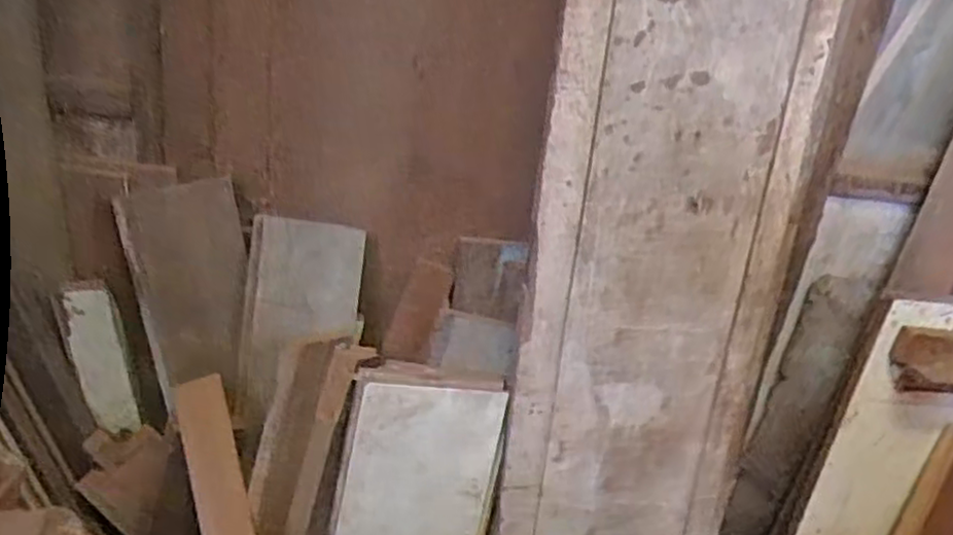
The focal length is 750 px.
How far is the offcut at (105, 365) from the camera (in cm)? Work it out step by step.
Edges: (81, 281), (117, 433)
Actual span ≈ 24.3 cm
Apparent span = sqrt((117 - 81)^2 + (433 - 281)^2) = 156 px
Depth = focal length * actual span / apparent span = 750 * 24.3 / 156 = 116.8 cm
